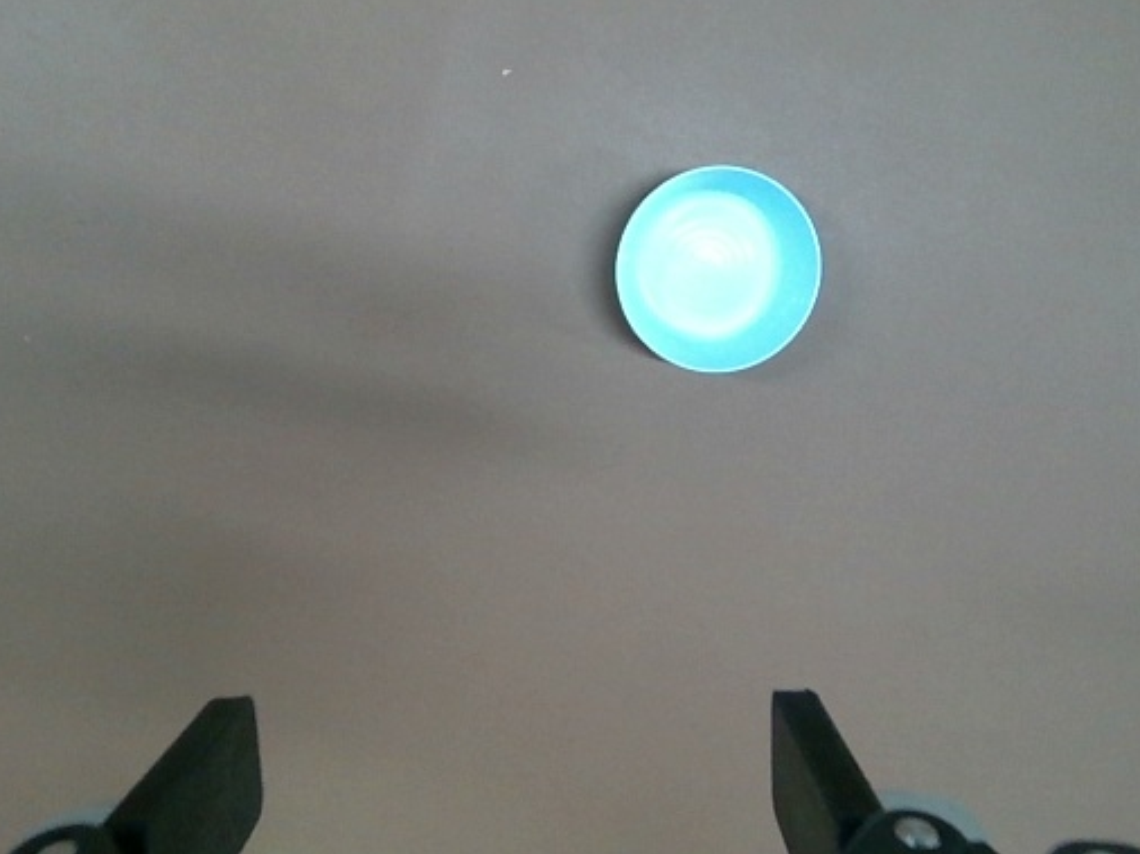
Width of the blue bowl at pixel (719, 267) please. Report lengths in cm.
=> 12.2 cm or so.
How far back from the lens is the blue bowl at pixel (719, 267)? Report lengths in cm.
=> Looks like 54.1 cm.
